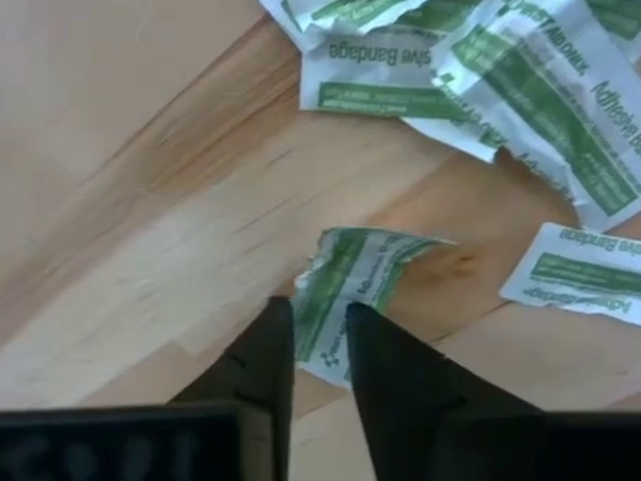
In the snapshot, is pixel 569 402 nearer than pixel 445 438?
No

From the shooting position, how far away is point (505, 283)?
10.2 centimetres

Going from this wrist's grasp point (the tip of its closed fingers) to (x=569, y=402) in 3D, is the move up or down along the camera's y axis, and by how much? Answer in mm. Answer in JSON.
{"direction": "down", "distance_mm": 24}

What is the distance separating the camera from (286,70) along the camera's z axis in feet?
0.265

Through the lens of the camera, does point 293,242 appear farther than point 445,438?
Yes

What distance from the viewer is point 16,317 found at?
0.112m

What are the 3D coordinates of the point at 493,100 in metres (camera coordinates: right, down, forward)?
(0.030, -0.024, 0.077)

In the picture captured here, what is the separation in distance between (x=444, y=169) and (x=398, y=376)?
0.042 meters

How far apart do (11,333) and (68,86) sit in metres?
0.076

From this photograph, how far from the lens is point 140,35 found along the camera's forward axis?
0.078m

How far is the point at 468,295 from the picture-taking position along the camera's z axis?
0.104 metres

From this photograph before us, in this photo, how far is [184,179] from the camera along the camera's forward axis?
92 mm

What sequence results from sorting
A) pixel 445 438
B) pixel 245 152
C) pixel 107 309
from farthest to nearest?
pixel 107 309 > pixel 245 152 > pixel 445 438

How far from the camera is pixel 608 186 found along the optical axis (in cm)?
8.9

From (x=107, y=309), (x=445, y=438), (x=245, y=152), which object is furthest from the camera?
(x=107, y=309)

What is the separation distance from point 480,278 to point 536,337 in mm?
24

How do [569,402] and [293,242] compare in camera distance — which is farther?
[569,402]

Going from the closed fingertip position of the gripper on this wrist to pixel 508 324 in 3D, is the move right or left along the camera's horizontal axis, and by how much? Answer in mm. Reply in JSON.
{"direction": "right", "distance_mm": 44}

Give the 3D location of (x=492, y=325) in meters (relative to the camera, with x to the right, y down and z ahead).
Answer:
(0.042, 0.021, 0.109)

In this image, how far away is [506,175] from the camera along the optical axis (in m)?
0.090

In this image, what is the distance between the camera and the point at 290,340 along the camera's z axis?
3.27 inches

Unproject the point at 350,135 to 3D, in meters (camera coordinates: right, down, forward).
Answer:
(0.006, -0.021, 0.087)

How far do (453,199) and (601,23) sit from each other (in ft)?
0.122

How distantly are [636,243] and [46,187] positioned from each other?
5.10 inches

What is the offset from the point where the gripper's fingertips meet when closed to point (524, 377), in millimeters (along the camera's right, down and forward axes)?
(52, 16, 7)

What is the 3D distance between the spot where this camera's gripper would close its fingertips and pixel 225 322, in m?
0.026
